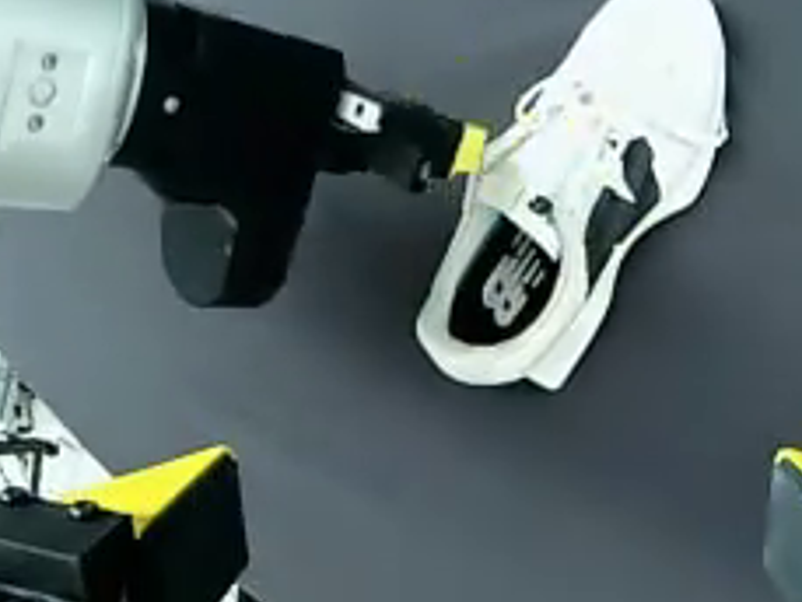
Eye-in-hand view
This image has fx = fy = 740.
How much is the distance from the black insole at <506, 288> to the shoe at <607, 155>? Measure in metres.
0.109 m

